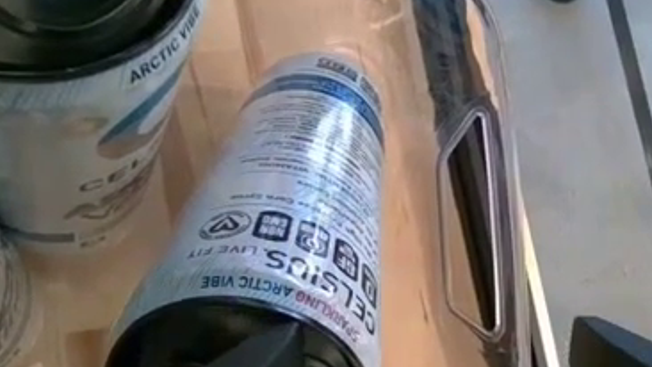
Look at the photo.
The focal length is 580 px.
To close the gap between the silvery lid at (15, 24) and the can at (268, 264) by moving only the can at (268, 264), which way should the arm slide it in the image, right or left?
[A] left
[B] right
[A]
If this photo were rotated 90 degrees counterclockwise, would the can at (268, 264) be below or above the silvery lid at (15, 24)?
[A] above
[B] below
[A]
Cropping in from just one edge, from which edge, bottom or top, would the silvery lid at (15, 24) survive longer than the can at (268, 264)?
[A] bottom
[B] top
[A]
If someone viewed this photo upside down, would the silvery lid at (15, 24) look lower than the can at (268, 264) to them?
[A] no
[B] yes
[B]
